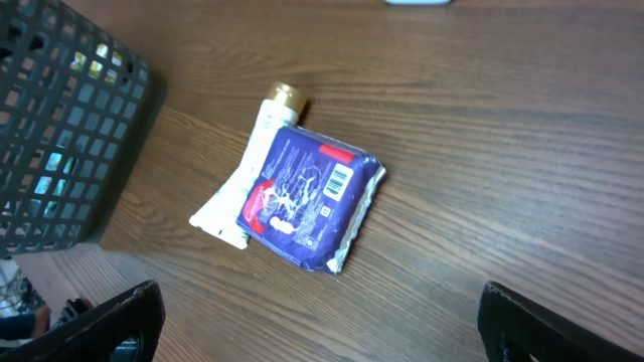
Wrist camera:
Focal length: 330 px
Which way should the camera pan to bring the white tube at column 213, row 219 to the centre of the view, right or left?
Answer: Left.
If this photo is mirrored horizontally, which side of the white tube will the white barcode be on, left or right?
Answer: Left.
